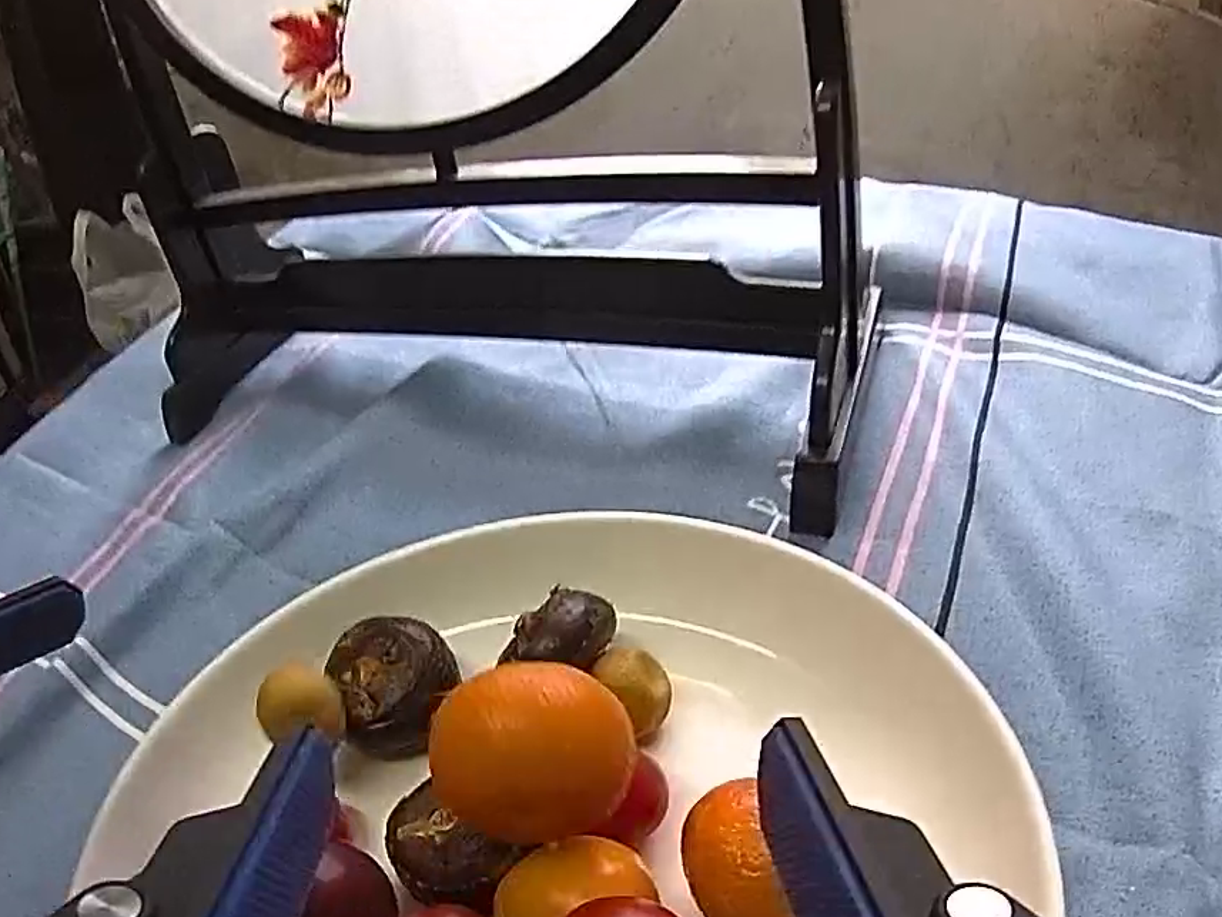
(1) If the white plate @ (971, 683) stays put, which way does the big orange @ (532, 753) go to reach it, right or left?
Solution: Right
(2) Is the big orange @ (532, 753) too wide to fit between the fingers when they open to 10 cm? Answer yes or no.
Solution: No
